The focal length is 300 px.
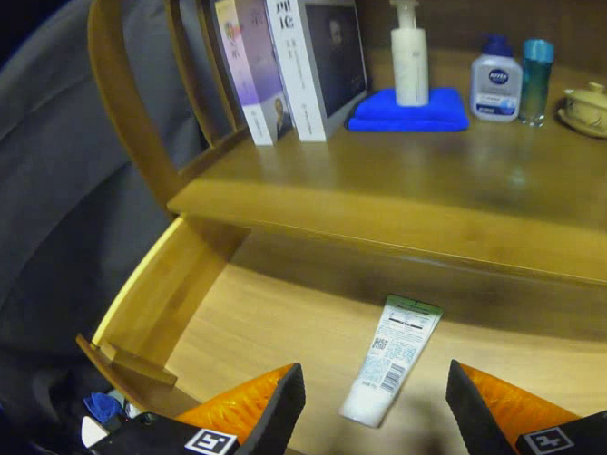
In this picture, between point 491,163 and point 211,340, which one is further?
point 211,340

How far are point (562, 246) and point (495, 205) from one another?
0.204ft

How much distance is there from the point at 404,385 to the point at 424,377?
0.066ft

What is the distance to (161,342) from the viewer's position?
0.971 ft

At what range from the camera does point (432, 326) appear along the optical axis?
0.240 meters

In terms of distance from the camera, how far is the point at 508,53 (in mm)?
218

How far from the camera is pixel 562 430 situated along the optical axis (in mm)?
39

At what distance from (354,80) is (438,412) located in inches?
17.50

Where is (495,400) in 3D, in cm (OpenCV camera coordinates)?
(7.1, 7.8, 7.9)

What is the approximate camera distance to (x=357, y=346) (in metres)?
0.257

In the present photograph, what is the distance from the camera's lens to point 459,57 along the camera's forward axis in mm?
324

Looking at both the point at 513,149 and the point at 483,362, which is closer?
the point at 483,362

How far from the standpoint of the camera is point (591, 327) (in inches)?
6.95

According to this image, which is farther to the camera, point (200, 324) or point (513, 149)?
point (200, 324)

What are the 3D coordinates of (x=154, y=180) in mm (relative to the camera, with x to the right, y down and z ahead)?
(-170, -62, 300)

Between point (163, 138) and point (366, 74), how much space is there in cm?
61.8

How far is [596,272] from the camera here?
0.373ft

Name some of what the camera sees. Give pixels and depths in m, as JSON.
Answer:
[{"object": "wooden drawer", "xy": [200, 277], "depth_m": 0.349}, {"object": "blue cloth", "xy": [409, 112], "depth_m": 0.297}, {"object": "countertop", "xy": [445, 187], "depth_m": 0.215}, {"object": "teal bottle", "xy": [536, 78], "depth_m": 0.222}, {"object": "white pump bottle", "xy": [409, 55], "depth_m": 0.282}, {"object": "saucer", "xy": [589, 130], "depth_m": 0.219}]
